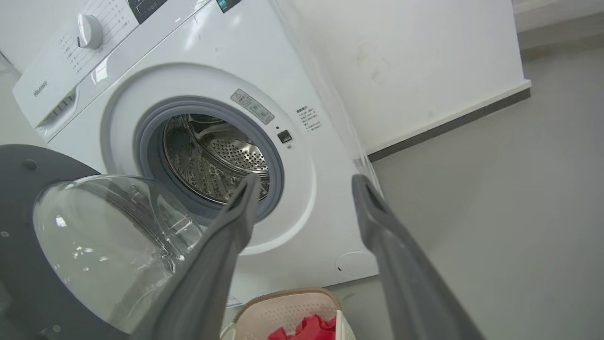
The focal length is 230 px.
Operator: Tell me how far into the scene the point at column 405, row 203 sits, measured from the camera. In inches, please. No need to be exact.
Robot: Roughly 32 inches
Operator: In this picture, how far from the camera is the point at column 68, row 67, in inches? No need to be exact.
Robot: Roughly 17 inches
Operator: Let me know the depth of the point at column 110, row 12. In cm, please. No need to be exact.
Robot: Roughly 38 centimetres
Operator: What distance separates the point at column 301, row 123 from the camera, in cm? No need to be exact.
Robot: Roughly 42 centimetres
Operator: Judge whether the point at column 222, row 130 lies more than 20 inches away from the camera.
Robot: Yes
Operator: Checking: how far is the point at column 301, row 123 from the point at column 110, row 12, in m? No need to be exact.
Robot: Roughly 0.38 metres
